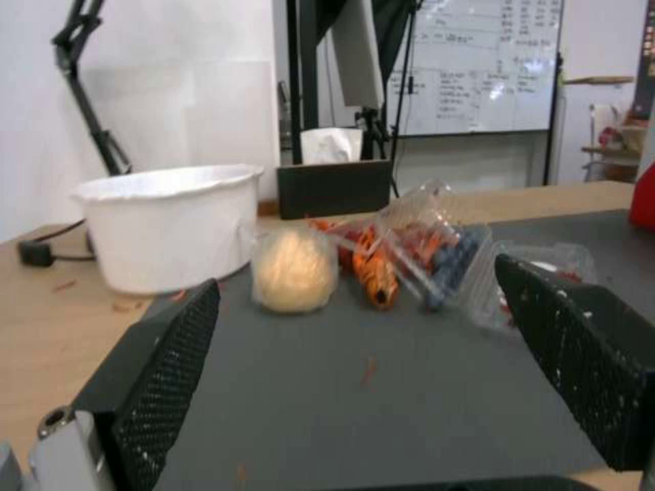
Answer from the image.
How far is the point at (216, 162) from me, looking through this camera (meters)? 0.687 meters
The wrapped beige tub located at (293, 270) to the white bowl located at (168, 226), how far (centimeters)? 14.1 centimeters
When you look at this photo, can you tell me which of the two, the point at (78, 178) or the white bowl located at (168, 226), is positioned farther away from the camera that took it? the point at (78, 178)
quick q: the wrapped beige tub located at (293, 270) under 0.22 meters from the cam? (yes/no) no
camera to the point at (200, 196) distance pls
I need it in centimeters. 34.9 centimeters
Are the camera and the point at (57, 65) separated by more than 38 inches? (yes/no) no
